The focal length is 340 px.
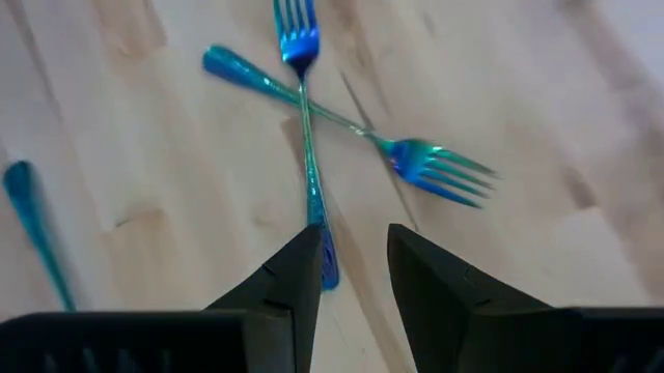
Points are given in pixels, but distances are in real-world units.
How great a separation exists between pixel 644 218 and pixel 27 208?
0.352m

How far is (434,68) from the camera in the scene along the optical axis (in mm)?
183

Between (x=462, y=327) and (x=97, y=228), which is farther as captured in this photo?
(x=97, y=228)

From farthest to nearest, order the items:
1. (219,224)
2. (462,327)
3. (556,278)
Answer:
(219,224) → (556,278) → (462,327)

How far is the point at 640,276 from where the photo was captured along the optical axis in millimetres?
161

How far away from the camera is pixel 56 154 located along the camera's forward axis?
216 mm

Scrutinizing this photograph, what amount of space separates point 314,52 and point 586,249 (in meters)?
0.175

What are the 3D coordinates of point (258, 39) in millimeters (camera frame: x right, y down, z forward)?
(-42, -85, 199)

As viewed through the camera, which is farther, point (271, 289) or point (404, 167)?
point (404, 167)

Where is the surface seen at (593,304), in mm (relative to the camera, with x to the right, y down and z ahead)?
(129, 59, 164)

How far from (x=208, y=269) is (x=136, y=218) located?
5.6 centimetres

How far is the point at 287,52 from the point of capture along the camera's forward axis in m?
0.193

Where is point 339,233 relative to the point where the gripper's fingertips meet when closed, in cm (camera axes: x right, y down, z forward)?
(-0.5, 0.9, 7.6)

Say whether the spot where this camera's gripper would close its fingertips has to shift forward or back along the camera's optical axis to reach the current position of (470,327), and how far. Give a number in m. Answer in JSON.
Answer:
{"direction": "back", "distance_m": 0.049}

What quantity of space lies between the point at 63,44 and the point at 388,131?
8.65 inches

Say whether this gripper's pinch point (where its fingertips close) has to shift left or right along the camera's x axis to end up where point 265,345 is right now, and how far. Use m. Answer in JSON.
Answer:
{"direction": "left", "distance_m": 0.018}

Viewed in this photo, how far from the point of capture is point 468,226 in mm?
175

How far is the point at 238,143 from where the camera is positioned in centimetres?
19.7

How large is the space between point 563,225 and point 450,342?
0.138 metres

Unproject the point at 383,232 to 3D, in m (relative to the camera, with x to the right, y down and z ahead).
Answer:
(0.028, 0.026, 0.181)

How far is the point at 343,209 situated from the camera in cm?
18.5

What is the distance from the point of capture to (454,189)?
17.7cm

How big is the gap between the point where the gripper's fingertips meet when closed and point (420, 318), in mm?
33

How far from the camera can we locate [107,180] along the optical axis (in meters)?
0.209

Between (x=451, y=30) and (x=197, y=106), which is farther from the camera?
(x=197, y=106)

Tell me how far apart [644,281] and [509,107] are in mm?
105

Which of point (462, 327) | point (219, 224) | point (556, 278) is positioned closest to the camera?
point (462, 327)
